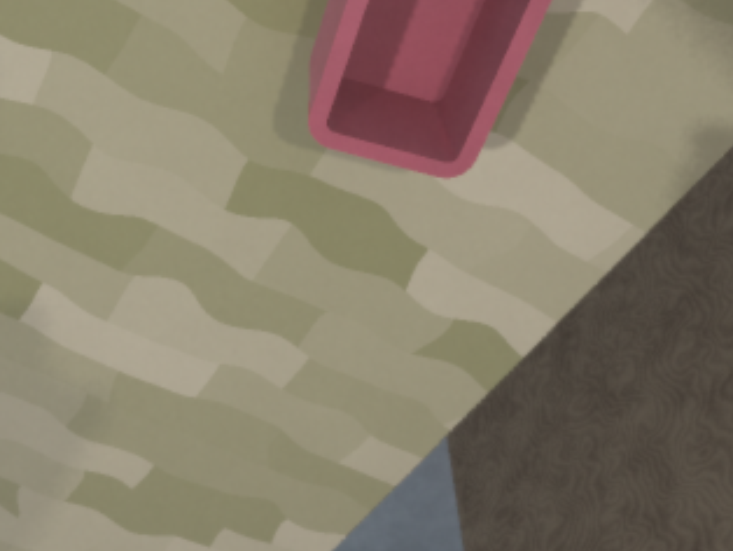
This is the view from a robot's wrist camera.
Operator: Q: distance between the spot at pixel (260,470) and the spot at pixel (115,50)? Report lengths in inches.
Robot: Around 11.2 inches
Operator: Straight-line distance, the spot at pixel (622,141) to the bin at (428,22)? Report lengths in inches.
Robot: Around 4.4 inches
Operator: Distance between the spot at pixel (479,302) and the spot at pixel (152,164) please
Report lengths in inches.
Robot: Around 7.4 inches
